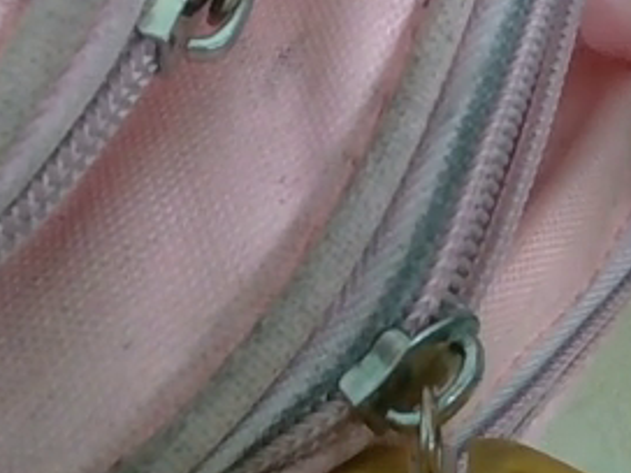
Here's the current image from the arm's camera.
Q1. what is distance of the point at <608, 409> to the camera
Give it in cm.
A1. Approximately 18.9 cm.

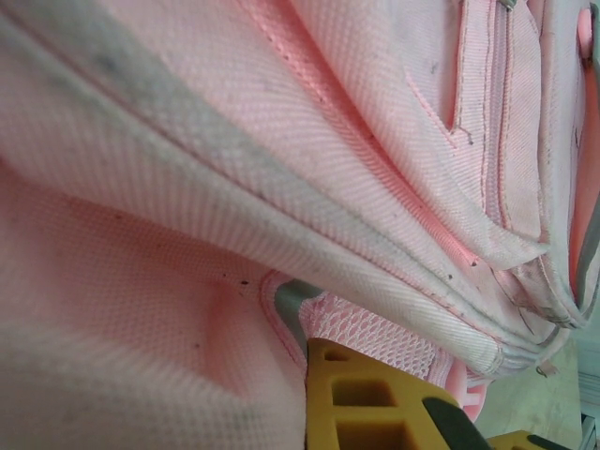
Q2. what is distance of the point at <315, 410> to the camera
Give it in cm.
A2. Approximately 6.0 cm.

